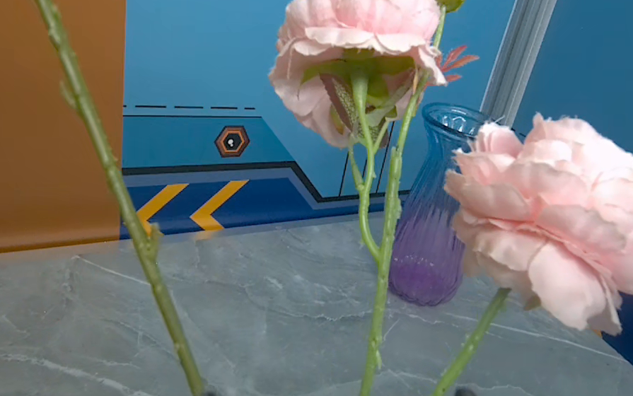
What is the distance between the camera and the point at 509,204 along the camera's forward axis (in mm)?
154

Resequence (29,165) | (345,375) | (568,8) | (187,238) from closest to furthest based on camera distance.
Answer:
(345,375), (29,165), (187,238), (568,8)

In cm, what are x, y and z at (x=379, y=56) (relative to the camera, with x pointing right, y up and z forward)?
(2.5, 5.3, 18.2)

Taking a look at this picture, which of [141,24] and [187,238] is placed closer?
[141,24]

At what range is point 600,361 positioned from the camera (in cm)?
58.8

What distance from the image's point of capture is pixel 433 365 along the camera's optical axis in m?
0.53

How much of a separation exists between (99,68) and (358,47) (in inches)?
17.47

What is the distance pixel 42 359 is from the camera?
45.5 centimetres

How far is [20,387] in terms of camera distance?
430 mm

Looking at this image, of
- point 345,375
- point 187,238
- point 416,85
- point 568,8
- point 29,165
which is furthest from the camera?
point 568,8

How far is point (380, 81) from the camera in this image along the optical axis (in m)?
0.19

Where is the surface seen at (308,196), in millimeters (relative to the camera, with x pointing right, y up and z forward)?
(-12, 6, 747)

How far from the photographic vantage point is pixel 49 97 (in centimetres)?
52.0

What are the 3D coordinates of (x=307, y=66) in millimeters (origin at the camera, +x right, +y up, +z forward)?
(-3, 51, 189)

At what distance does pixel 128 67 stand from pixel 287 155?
244 mm

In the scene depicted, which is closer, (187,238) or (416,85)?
(416,85)

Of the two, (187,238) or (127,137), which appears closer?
(127,137)

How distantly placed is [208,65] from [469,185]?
47.6 centimetres

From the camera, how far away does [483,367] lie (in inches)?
21.38

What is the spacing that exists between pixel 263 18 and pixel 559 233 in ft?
1.64

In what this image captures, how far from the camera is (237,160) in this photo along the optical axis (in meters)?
0.66

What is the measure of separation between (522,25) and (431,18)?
0.65 metres

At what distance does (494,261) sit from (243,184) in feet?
1.80
